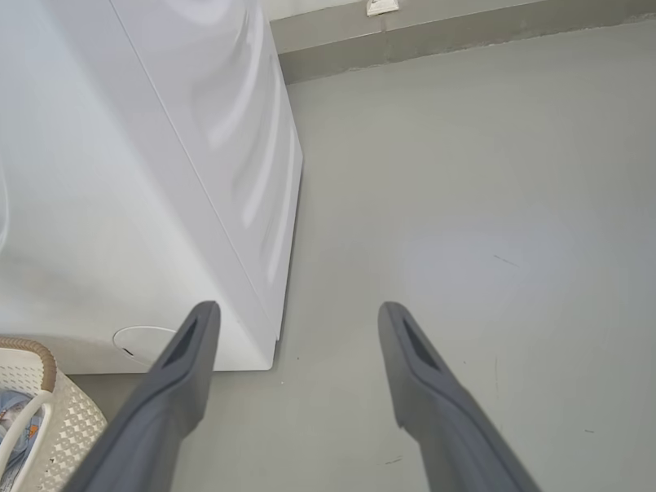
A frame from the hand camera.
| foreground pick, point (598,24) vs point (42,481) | point (42,481) |
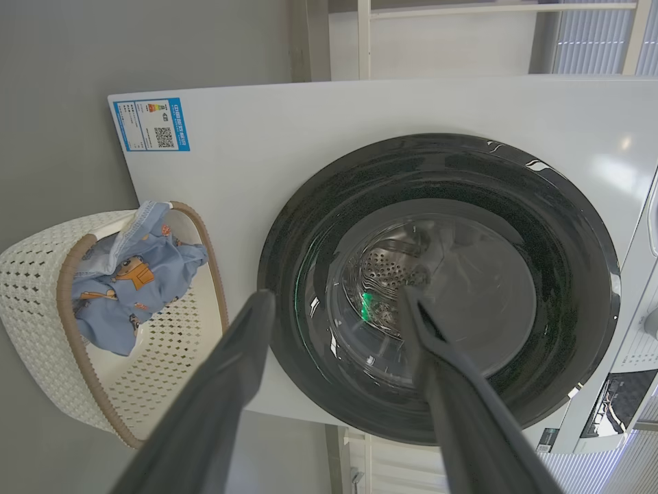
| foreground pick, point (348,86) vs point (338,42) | point (348,86) |
